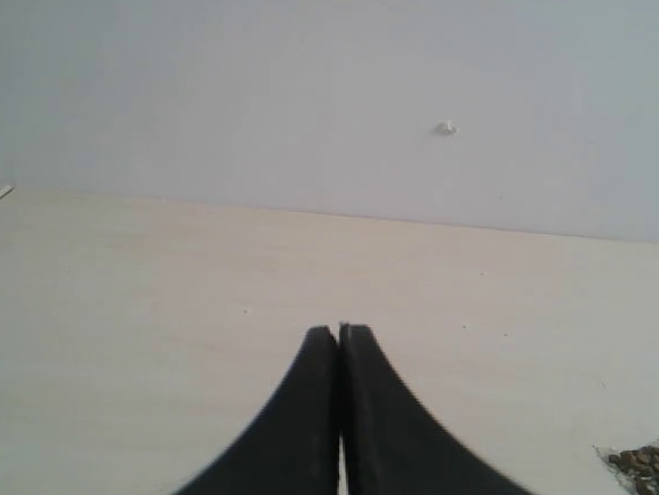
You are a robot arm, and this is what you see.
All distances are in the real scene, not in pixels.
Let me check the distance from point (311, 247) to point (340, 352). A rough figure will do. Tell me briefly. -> About 550 millimeters.
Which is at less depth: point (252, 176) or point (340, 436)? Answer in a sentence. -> That's point (340, 436).
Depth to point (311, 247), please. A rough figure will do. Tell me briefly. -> About 652 millimeters from the camera.
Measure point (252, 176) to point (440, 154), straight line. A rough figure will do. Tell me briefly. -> Roughly 237 millimeters in a straight line.
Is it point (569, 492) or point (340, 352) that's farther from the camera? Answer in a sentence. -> Point (569, 492) is deeper.
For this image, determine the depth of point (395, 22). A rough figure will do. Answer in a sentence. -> The depth is 609 millimeters.
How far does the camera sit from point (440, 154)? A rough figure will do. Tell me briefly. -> Approximately 691 millimeters.
